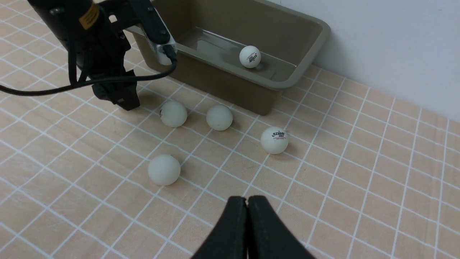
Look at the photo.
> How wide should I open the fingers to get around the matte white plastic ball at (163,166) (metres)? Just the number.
0.039
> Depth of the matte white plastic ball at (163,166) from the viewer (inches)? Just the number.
15.8
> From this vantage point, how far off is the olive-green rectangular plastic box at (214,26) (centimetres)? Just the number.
67.3
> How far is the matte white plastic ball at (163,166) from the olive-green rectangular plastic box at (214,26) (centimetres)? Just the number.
38.0
